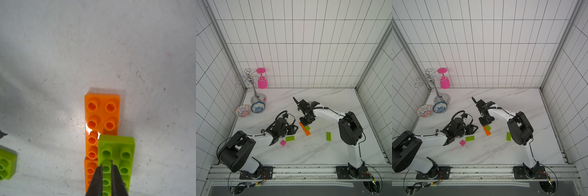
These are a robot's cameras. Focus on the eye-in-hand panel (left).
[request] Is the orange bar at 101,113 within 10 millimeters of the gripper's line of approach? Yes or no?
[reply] No.
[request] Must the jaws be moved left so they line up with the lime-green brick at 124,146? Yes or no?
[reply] No.
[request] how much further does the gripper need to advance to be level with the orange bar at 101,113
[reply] 3.1 centimeters in the pointing direction.
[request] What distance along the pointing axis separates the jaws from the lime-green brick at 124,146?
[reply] About 1.4 centimeters, forward only.
